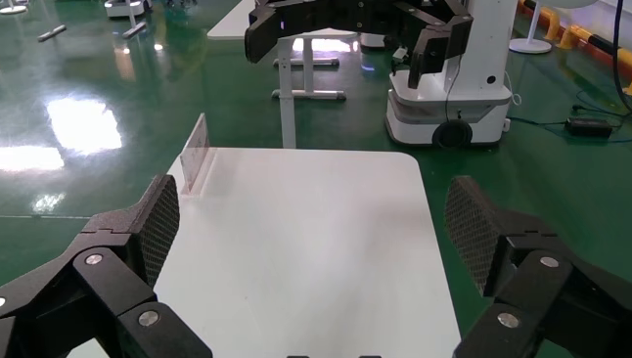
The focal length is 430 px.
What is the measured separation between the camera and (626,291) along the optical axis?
0.103 metres

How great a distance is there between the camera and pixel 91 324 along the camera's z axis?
10.4 cm

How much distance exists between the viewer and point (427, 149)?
6.711 ft

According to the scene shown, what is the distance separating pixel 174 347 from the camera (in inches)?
3.10

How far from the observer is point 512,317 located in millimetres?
89

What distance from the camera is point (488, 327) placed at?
0.086 m

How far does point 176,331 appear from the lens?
0.272 feet

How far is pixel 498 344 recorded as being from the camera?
0.082 metres

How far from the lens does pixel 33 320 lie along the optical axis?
0.300 ft
